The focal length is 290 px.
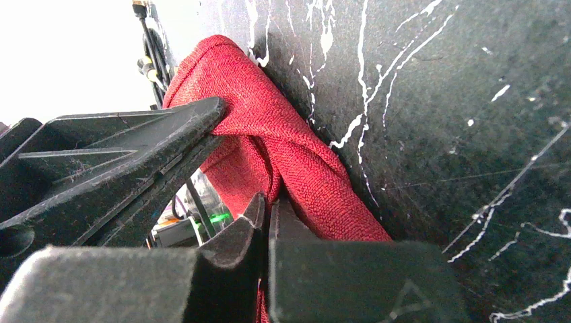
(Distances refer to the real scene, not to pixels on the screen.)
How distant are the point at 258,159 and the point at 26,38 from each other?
480 millimetres

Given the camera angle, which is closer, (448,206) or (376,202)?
(448,206)

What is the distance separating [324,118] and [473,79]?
55mm

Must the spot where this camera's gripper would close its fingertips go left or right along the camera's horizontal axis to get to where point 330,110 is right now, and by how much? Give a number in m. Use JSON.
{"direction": "right", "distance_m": 0.024}

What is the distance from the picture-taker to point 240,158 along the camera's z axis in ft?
0.452

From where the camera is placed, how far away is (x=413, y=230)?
87 mm

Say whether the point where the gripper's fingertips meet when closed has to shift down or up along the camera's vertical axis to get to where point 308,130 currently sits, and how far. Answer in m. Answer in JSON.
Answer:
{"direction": "up", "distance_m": 0.031}

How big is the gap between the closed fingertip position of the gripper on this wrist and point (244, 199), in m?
0.015

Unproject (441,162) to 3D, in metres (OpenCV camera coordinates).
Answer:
(0.039, -0.001, 0.073)

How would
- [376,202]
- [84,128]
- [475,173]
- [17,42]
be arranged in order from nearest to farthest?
[475,173], [376,202], [84,128], [17,42]

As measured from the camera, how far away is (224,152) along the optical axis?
0.143m

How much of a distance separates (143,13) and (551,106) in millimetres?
434

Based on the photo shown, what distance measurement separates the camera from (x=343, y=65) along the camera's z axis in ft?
0.308

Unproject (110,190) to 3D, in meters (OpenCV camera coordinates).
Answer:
(-0.058, 0.009, 0.096)

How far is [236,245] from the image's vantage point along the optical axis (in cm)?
7.9

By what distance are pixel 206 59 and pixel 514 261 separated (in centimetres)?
13.5

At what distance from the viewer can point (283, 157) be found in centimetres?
11.4

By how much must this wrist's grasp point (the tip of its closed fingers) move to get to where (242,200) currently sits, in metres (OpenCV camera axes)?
(-0.015, 0.001, 0.007)

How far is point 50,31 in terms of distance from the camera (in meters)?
0.412

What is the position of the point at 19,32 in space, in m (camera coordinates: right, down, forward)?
(-0.364, -0.181, 0.396)

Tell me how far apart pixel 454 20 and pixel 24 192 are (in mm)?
147

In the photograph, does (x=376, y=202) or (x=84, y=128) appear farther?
(x=84, y=128)

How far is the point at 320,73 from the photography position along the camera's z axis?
0.105 metres

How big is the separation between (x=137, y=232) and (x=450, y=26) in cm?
11.4

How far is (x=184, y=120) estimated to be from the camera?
0.115 meters

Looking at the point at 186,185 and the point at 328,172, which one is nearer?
the point at 328,172

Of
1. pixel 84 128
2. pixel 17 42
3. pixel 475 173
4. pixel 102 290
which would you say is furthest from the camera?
pixel 17 42
